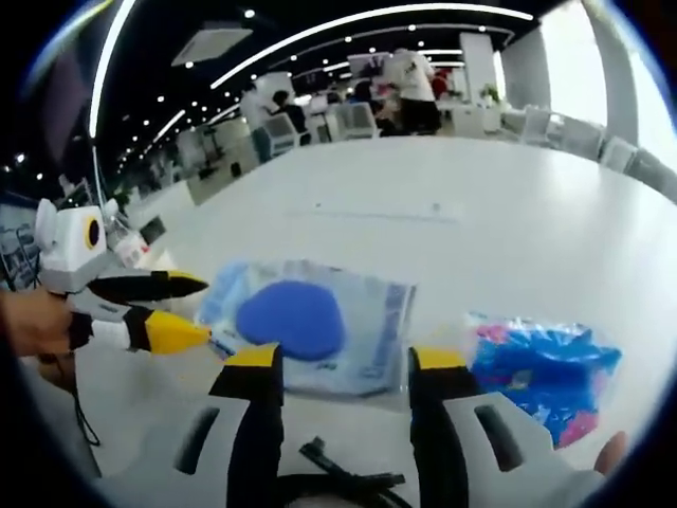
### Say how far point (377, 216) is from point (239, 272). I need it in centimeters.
20.0 cm.

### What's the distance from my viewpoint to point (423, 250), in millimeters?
239 mm.

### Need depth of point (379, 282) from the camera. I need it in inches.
7.8 in.

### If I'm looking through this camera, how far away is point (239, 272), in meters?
0.240 m.

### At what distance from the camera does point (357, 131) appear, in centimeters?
217.8 cm.

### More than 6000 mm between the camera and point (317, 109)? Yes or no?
No.

